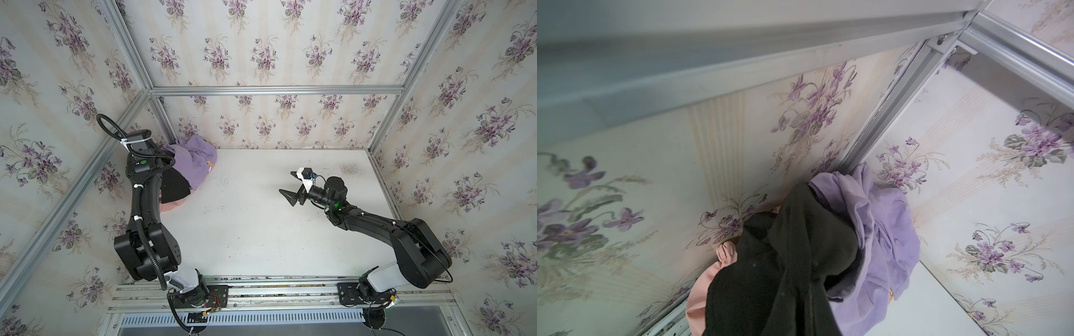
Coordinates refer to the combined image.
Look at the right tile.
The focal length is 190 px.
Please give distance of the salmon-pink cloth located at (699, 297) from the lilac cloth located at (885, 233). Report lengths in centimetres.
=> 35.7
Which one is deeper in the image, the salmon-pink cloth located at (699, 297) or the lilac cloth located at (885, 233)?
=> lilac cloth
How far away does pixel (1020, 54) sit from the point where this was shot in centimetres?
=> 22.3
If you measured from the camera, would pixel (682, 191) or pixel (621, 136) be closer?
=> pixel (621, 136)
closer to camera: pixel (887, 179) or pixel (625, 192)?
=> pixel (625, 192)
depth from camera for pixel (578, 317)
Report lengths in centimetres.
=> 17.9
